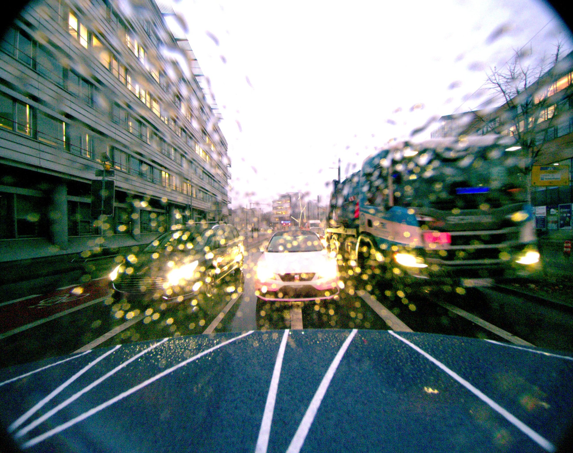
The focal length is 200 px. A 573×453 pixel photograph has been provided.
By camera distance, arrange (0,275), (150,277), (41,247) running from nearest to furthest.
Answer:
(150,277)
(0,275)
(41,247)

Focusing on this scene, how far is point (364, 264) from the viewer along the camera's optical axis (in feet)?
16.1

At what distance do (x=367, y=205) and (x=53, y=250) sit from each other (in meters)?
15.6

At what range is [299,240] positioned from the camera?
215 inches

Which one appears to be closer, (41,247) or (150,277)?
(150,277)

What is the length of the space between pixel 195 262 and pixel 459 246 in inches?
196

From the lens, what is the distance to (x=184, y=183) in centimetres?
2575

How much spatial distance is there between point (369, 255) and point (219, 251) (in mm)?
3645

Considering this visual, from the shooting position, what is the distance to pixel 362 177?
503cm

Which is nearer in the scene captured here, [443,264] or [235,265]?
[443,264]

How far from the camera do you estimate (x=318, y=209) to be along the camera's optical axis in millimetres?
53700

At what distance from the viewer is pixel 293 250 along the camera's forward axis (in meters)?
6.89

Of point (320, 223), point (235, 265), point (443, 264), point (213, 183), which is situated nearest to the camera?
point (443, 264)

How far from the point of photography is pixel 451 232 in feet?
11.6

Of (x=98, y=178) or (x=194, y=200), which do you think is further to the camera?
(x=194, y=200)

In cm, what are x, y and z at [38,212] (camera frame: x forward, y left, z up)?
(1079, 1339, 90)

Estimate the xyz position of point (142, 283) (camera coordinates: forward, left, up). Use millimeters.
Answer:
(3567, 2565, -967)

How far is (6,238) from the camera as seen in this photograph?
369 inches

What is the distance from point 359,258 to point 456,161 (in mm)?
2971

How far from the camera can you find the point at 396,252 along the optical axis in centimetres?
362

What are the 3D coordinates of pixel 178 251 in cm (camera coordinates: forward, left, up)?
(613, 334, -69)

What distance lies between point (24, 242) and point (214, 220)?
104 ft

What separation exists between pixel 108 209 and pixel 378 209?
43.5 feet
